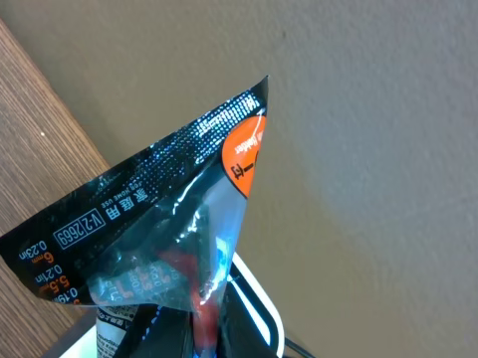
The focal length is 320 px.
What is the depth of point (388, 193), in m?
0.194
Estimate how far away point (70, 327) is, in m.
0.193
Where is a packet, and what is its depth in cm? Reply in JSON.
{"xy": [127, 245], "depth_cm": 8.1}
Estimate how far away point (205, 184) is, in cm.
7.9
